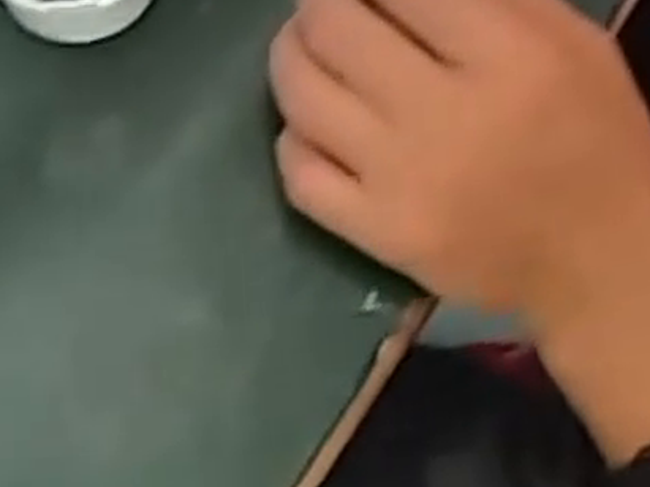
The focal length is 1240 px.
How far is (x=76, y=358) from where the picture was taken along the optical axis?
1.126 ft

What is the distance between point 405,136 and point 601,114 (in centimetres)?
5.2

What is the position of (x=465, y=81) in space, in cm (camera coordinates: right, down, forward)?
(3.6, -4.2, 31.9)

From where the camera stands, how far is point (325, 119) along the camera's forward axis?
1.086 feet

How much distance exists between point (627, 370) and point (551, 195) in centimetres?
5.3

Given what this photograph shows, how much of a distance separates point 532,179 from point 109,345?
124mm

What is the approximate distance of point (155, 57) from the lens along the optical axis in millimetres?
374

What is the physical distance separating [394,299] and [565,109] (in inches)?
2.77

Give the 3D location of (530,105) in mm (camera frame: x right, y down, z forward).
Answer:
(52, -36, 319)

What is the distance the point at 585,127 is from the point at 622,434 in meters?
0.086

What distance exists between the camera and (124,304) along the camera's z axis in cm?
34.8

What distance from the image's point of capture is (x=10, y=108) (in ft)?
1.181

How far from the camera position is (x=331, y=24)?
341 millimetres

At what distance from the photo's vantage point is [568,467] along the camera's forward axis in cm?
33.9

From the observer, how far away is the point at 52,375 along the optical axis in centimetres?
34.1

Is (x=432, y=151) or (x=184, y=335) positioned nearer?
(x=432, y=151)

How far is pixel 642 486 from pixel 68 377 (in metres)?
0.159

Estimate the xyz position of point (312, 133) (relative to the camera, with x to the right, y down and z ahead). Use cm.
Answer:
(-0.3, -3.0, 33.4)

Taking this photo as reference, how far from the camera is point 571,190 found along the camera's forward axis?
0.324 meters
